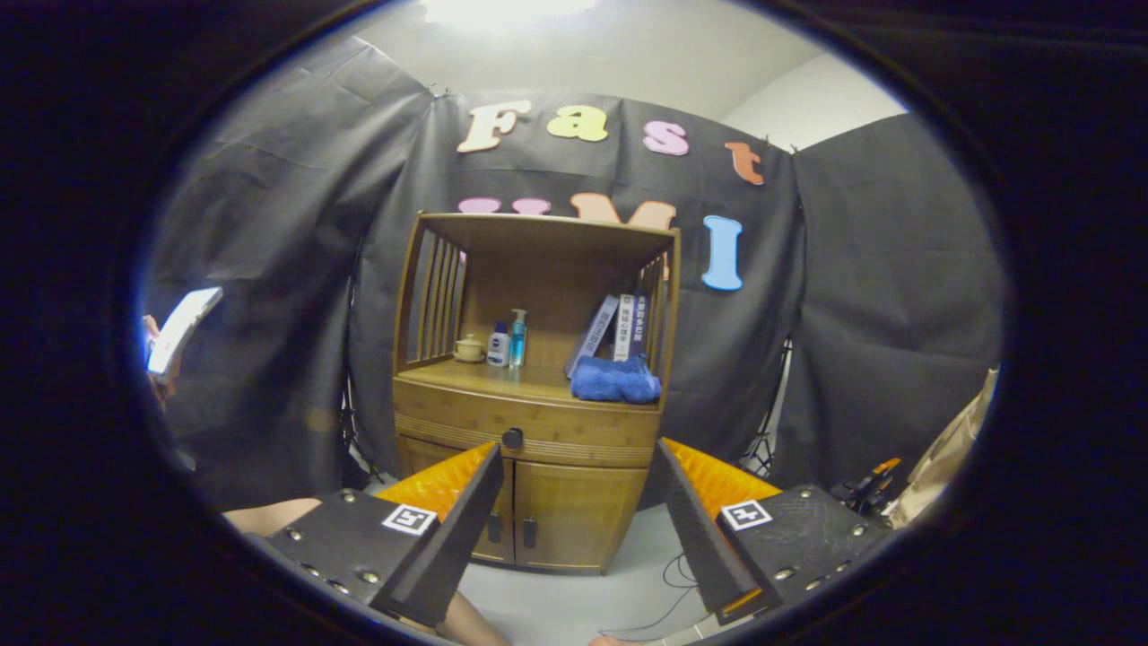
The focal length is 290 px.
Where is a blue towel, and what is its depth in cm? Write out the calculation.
Pixel: (607, 379)
Edge pixels: (571, 379), (658, 379)
Span in the image = 658 − 571 = 87 px
Actual span ≈ 16.7 cm
Depth = focal length × actual span ÷ span in the image = 290 × 16.7 ÷ 87 = 55.7 cm
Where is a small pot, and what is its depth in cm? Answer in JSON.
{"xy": [468, 348], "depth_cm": 78.9}
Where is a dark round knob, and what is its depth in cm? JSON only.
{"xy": [512, 438], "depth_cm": 49.3}
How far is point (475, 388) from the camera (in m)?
0.543
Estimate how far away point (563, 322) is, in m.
0.906
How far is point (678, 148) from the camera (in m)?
0.930
